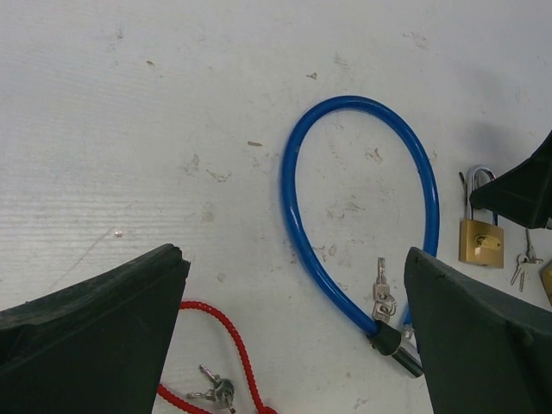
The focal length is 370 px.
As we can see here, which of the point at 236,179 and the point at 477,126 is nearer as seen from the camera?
the point at 236,179

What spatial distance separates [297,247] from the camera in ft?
0.992

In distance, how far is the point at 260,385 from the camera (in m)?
0.282

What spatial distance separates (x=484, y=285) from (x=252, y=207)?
21.8 cm

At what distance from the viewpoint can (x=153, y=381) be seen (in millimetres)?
123

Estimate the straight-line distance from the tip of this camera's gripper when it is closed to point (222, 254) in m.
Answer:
0.145

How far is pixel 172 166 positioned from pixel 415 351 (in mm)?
253

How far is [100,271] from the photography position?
0.828 ft

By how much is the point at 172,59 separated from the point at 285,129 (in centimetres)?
10.4

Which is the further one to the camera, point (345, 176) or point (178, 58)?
point (345, 176)

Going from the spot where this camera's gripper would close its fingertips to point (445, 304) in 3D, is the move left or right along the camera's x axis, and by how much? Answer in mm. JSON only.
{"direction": "right", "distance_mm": 41}

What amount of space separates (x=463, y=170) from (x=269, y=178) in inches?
9.42

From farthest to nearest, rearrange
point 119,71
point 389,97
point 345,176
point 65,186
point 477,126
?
1. point 477,126
2. point 389,97
3. point 345,176
4. point 119,71
5. point 65,186

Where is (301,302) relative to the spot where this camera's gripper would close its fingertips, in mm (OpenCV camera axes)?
(15, 59, 155)

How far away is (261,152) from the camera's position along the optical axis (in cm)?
31.2

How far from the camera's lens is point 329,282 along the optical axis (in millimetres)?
300

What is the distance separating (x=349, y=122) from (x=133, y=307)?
29.0 centimetres

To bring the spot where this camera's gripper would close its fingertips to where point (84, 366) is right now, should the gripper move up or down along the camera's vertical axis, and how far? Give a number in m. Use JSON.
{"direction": "down", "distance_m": 0.017}

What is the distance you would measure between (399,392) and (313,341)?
0.339 ft

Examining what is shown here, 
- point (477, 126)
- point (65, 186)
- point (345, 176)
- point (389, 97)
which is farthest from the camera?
point (477, 126)

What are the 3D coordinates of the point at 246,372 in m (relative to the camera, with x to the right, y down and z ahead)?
(-0.021, 0.119, 0.268)

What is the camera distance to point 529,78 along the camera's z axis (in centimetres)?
49.0

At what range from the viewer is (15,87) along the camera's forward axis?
250 mm

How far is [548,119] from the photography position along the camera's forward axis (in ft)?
1.620

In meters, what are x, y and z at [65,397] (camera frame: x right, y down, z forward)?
(-0.044, 0.040, 0.081)

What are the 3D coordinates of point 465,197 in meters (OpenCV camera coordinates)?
(0.212, -0.010, 0.402)

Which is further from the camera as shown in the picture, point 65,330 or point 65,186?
point 65,186
